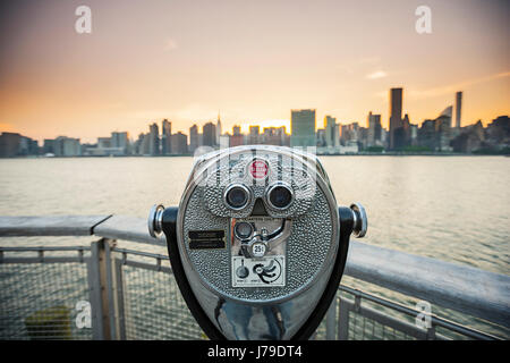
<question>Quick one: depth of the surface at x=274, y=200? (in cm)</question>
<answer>97.6 centimeters</answer>
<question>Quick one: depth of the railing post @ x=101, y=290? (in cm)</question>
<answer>170.6 centimeters</answer>
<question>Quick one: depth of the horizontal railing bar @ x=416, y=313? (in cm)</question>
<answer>124.8 centimeters</answer>
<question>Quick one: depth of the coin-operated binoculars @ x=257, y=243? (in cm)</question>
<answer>98.1 centimeters</answer>
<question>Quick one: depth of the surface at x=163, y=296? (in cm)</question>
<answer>188.3 centimeters</answer>
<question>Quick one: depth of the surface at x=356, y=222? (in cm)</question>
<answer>104.4 centimeters</answer>
